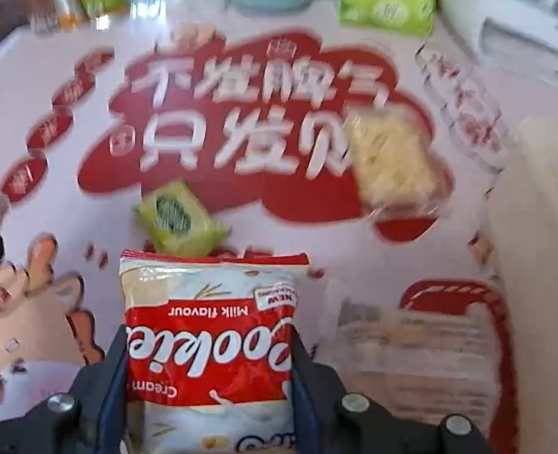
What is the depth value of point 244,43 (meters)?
The depth is 0.392 meters.
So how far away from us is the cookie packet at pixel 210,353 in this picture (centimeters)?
The camera is 9.6 centimeters from the cookie packet at pixel 210,353.
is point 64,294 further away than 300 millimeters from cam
Nope.
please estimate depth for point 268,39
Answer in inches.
It's about 15.6 inches away.
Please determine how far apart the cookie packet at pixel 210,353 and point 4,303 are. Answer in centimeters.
Around 21.7 centimeters.
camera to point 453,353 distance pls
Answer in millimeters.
Estimated at 162 millimeters.
